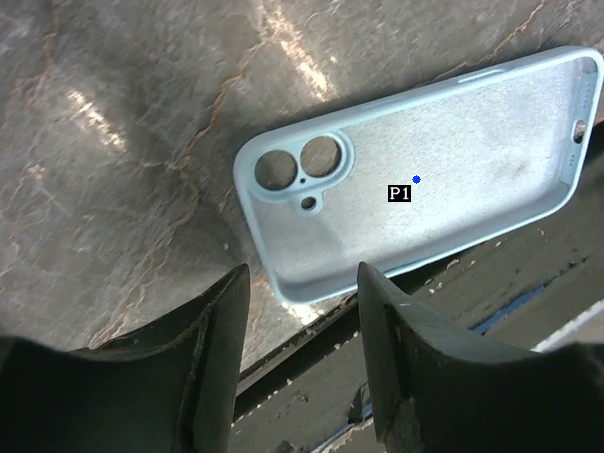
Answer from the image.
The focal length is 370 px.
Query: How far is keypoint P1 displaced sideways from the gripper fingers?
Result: 4.8 centimetres to the right
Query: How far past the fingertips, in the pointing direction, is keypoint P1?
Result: roughly 3.7 centimetres
